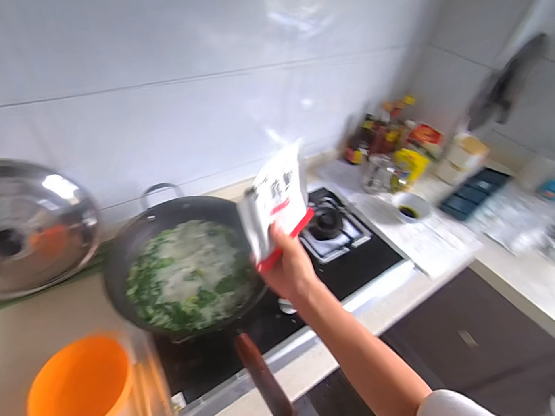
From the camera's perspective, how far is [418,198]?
3.293 feet

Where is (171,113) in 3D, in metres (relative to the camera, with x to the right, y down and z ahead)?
(-0.259, -0.231, 0.715)

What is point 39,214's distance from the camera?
657 mm

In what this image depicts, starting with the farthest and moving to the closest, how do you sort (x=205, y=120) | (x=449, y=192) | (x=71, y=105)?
(x=449, y=192), (x=205, y=120), (x=71, y=105)

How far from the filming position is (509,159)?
125.1cm

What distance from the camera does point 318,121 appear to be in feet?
3.291

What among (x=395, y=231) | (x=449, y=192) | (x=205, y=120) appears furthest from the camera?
(x=449, y=192)

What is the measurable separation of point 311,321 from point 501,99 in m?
1.143

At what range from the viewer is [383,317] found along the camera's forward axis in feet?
2.522

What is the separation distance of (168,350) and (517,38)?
1.246 meters

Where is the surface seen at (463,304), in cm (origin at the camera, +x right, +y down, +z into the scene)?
(68.3, 35.3, 107.4)

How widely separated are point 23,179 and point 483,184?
147.1 cm

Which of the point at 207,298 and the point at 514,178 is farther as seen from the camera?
the point at 514,178

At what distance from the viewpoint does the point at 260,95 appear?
813 millimetres

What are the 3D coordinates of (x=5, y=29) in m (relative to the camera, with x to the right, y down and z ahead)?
(-0.421, -0.277, 0.454)

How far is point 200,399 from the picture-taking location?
592mm

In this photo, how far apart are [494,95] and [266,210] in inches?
42.90

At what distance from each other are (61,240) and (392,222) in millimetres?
938

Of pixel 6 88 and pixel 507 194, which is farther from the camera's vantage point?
pixel 507 194

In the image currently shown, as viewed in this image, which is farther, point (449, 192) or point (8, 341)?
point (449, 192)

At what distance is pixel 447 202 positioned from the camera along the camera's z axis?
1052 mm

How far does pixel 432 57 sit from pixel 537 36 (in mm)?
286

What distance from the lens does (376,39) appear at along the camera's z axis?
34.33 inches
